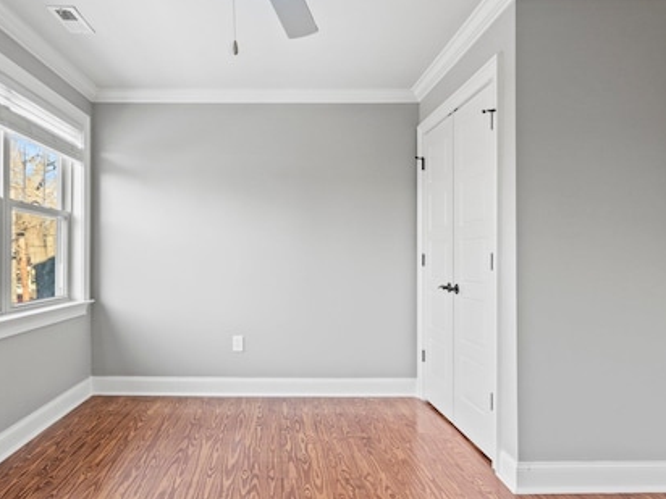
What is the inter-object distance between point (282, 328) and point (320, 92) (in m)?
1.95

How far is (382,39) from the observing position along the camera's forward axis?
300cm

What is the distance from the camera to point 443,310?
3.41m

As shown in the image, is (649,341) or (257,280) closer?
(649,341)

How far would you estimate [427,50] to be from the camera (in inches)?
126

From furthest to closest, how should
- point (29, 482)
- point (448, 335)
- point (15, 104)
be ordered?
point (448, 335)
point (15, 104)
point (29, 482)

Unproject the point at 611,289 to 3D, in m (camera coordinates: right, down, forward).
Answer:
(1.34, 0.20, 2.46)

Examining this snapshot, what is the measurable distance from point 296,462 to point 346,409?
3.32 ft

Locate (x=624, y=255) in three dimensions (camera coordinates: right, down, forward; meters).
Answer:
(1.40, 0.03, 2.47)

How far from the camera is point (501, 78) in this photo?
2544mm

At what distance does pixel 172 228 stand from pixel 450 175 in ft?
7.12

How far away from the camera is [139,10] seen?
8.08ft

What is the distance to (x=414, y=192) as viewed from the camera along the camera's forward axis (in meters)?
3.93

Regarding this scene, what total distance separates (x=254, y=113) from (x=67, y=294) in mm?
2083

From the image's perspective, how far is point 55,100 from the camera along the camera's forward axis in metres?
2.99

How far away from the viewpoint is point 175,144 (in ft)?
12.2

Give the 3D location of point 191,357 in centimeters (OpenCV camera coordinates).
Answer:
(-117, 89, 370)

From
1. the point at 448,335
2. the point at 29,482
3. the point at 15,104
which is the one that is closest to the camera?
the point at 29,482

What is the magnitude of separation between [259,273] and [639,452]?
8.53 feet

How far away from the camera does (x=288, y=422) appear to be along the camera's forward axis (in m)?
3.17

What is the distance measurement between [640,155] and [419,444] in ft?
6.42

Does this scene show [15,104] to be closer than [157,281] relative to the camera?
Yes

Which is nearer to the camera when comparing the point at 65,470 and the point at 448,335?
the point at 65,470
